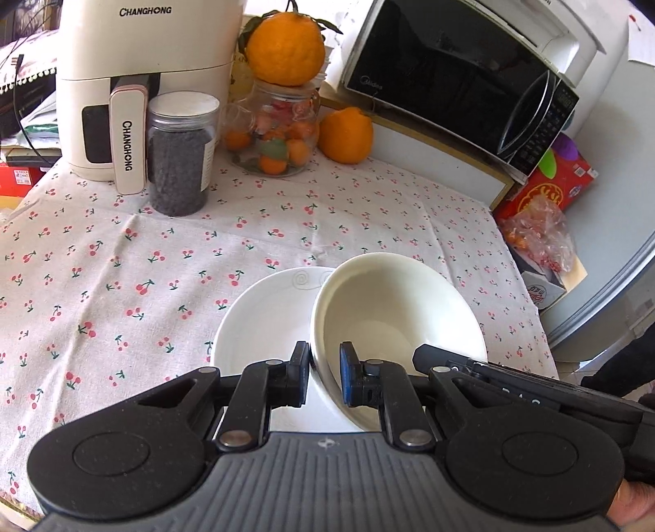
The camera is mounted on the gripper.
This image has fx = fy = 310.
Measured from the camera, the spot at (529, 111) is 16.8in away.
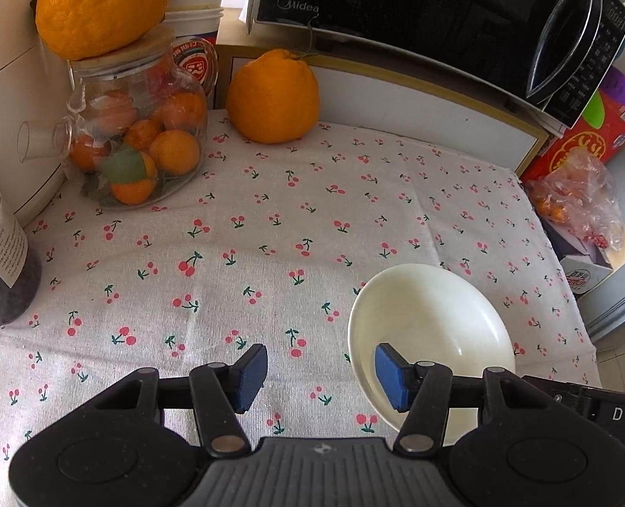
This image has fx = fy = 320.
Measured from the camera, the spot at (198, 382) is 3.3in away.
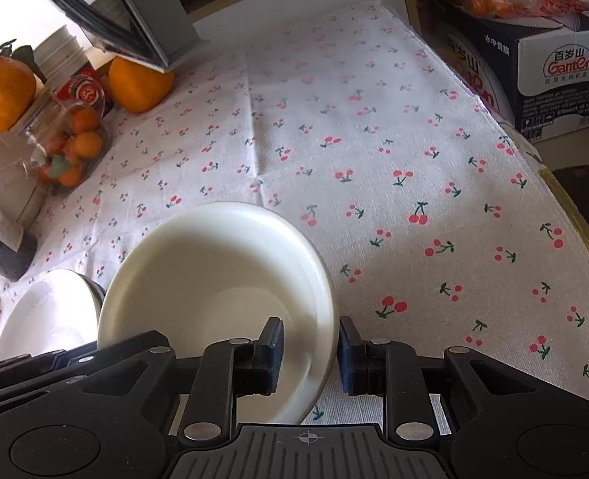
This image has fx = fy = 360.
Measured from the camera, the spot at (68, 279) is 9.7in away.
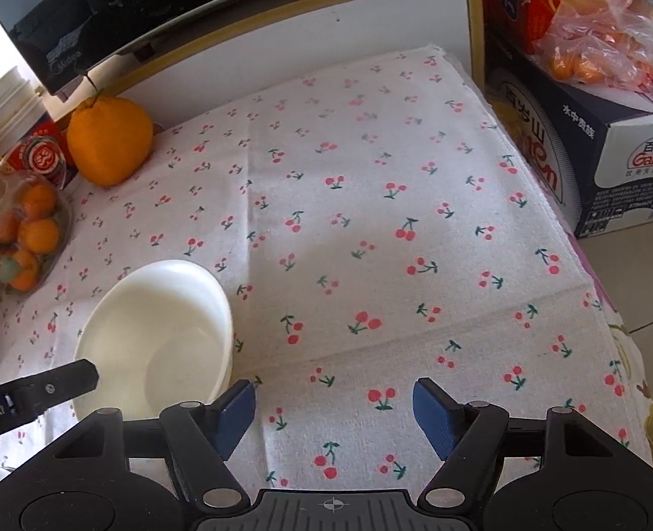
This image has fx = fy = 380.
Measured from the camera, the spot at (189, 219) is 11.6in away.
